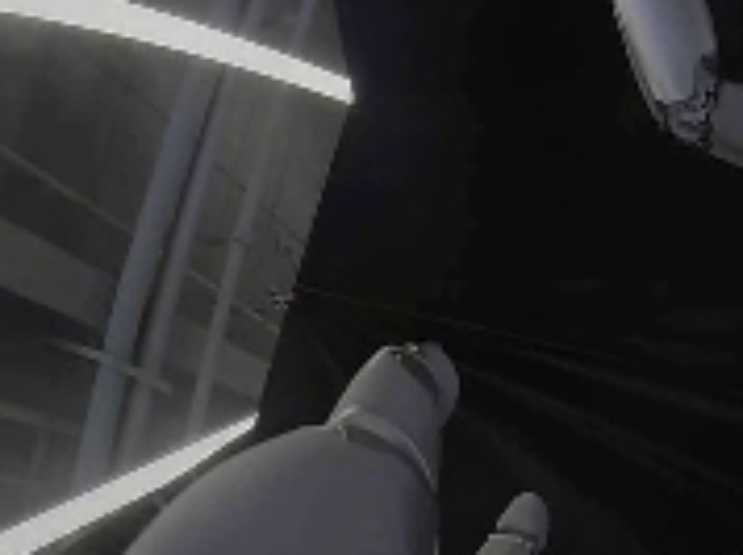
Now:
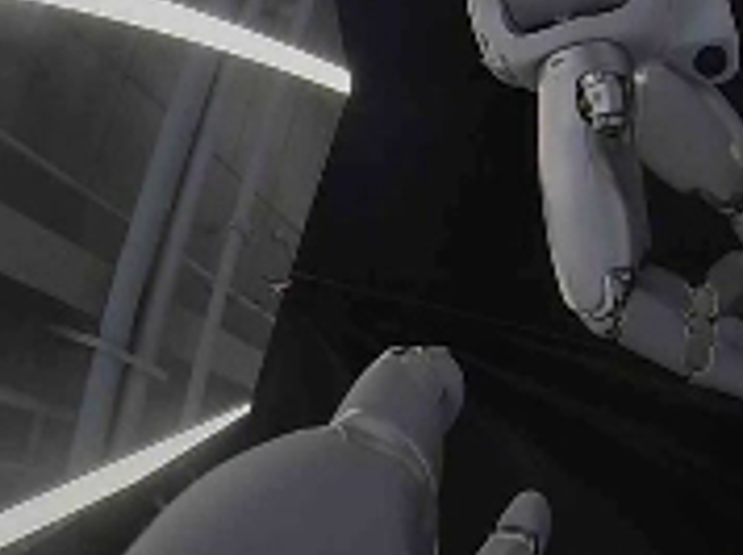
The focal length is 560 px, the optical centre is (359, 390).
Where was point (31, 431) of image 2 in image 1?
[36, 447]
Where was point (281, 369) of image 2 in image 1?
[286, 380]
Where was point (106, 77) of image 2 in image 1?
[107, 90]
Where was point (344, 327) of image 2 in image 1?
[347, 339]
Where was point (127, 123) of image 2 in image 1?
[128, 136]
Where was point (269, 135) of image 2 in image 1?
[271, 145]
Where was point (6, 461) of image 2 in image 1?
[11, 476]
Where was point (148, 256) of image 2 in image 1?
[151, 269]
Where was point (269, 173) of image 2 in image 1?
[271, 183]
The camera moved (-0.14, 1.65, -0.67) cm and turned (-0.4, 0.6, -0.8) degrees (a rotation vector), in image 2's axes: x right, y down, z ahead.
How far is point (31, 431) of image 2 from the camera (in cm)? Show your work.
Match in image 1: (36, 447)
Lens distortion: too large to triangulate
Depth by eye ≈ 213.3 cm
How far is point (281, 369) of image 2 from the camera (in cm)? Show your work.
Match in image 1: (286, 380)
Lens distortion: small
With the camera's turn undone = (286, 380) rotated by (0.4, -0.6, 0.8) degrees = (280, 375)
Shift in y = 375 - 369 = 6 px, too small to triangulate
Depth by eye ≈ 151.2 cm
